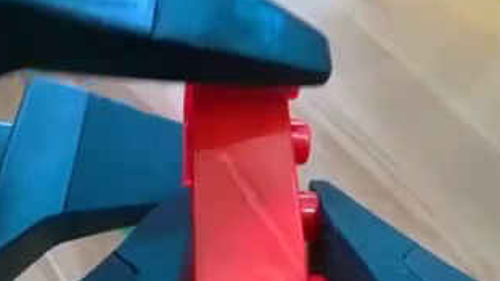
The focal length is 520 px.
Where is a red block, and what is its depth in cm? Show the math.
Pixel: (246, 143)
Edges: (193, 227), (312, 224)
Apparent size = √((312 - 193)² + (227 - 224)²) = 119 px
Actual size ≈ 2.1 cm
Distance = focal length × actual size / apparent size = 520 × 2.1 / 119 = 9.2 cm
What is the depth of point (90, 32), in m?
0.09
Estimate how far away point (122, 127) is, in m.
0.14
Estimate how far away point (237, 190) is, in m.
0.09
